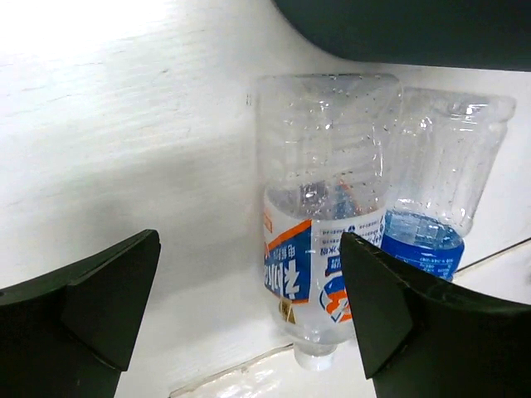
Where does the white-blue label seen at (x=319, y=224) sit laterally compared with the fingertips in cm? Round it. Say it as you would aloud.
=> right by four centimetres
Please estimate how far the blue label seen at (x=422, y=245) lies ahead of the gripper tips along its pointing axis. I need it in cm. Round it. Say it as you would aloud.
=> three centimetres
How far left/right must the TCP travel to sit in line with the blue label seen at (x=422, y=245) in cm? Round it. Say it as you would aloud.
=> right by eleven centimetres
